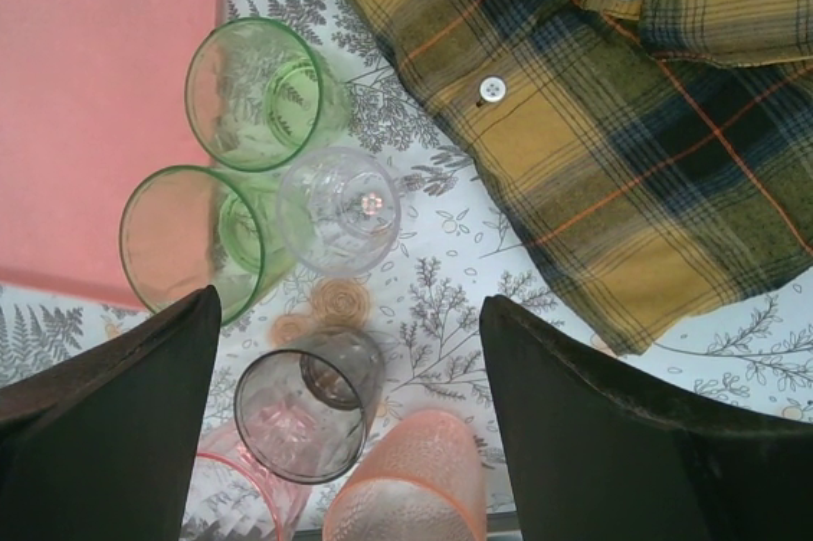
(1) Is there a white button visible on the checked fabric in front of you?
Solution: Yes, a white button is visible on the checked fabric.
(2) State the distance between the gripper fingertips and the plaid cloth located at column 569, row 105. Tell me briefly.
Solution: approx 7.0 inches
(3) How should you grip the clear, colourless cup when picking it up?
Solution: Gently, without squeezing hard.
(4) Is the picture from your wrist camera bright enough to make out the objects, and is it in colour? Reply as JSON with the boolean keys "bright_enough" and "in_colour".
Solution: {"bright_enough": true, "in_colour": true}
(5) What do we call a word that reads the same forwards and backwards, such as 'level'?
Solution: A word that reads the same in both directions is called a palindrome.
